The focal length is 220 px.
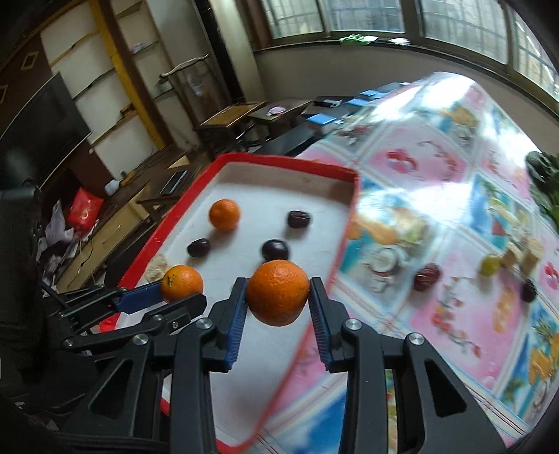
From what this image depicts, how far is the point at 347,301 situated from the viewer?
17.4cm

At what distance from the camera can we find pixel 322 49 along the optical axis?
104.6cm

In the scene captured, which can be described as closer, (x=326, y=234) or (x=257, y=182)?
(x=326, y=234)

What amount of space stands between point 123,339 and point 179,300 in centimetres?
5.4

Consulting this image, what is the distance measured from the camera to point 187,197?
10.34 inches

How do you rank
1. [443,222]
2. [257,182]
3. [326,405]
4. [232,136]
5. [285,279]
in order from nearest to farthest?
1. [285,279]
2. [326,405]
3. [443,222]
4. [257,182]
5. [232,136]

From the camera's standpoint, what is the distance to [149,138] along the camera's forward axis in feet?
5.043

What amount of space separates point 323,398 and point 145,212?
67.81 inches

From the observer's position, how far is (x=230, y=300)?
0.095 m

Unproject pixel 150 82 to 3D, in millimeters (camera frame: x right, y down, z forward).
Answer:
(-1034, -1209, 1225)

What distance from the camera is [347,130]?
0.288m

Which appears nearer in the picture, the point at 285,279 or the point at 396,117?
the point at 285,279

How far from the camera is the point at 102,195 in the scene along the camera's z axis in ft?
4.518

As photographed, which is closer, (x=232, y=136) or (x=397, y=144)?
(x=397, y=144)

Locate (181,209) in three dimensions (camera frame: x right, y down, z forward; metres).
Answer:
(-0.122, -0.027, 0.258)

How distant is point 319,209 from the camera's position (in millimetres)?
237

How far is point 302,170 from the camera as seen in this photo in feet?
0.868

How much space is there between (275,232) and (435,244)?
6.82 inches

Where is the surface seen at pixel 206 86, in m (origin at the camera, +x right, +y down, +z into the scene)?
(-0.538, -1.098, 1.316)

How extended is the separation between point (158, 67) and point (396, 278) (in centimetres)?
201.7

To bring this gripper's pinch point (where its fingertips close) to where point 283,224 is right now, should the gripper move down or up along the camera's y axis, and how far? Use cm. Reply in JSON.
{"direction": "up", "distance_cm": 4.4}

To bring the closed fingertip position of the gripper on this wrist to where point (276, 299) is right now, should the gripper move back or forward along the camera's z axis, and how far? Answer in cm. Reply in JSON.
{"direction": "back", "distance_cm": 3.1}

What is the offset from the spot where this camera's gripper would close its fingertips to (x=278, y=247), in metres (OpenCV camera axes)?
(0.000, -0.021, 0.062)

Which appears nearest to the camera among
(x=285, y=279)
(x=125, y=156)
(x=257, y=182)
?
(x=285, y=279)

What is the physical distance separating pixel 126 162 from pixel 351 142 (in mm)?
1939

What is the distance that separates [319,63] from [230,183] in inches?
56.77

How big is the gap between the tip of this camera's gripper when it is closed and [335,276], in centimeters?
8.2
